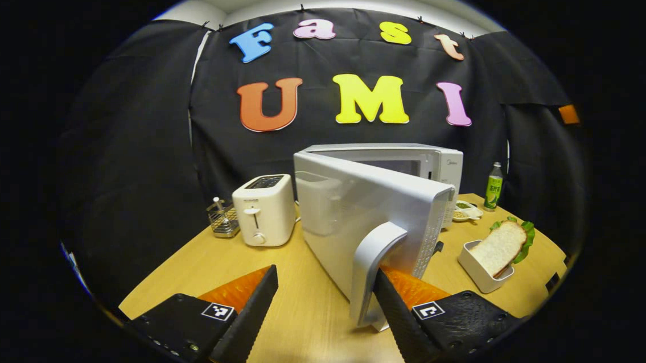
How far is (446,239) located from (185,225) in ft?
3.123

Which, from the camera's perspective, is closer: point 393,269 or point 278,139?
point 393,269

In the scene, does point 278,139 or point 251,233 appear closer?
point 251,233

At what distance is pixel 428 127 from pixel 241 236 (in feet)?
2.923

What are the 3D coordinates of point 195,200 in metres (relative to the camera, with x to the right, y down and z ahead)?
(-0.571, 0.088, 0.666)

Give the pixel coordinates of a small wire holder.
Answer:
[223, 217]

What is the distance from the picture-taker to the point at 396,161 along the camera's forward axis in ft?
1.288

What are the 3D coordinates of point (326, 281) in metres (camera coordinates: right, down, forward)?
(0.005, 0.203, 0.282)

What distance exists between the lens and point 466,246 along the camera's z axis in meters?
0.272

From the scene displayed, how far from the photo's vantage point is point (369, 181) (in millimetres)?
150

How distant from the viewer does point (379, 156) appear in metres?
0.372

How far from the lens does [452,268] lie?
0.253 m

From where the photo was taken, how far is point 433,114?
0.691m

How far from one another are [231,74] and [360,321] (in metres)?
1.009

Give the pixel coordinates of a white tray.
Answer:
(477, 267)

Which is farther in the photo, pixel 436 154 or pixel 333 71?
pixel 333 71

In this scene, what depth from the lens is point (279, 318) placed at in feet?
0.632

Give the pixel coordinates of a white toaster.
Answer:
[263,208]

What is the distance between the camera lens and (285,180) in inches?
18.65

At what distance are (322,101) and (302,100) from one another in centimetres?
8.5
